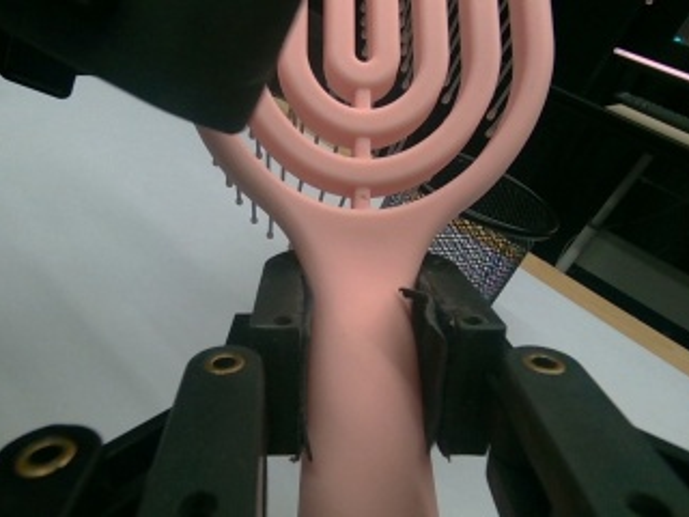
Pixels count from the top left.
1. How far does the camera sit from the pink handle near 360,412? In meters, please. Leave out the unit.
0.077
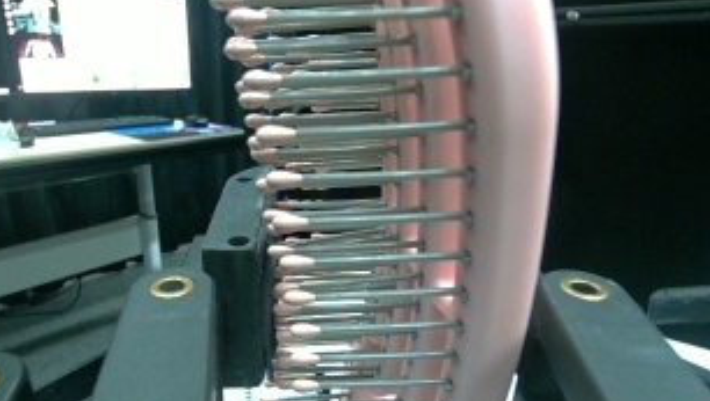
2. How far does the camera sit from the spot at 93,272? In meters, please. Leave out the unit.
2.146
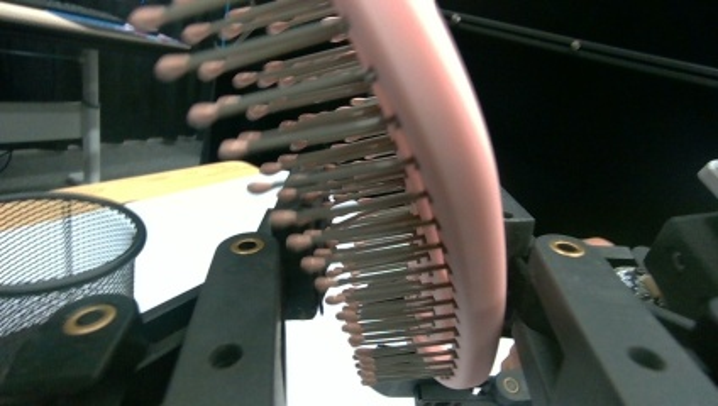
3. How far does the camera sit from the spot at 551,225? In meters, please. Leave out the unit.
1.017
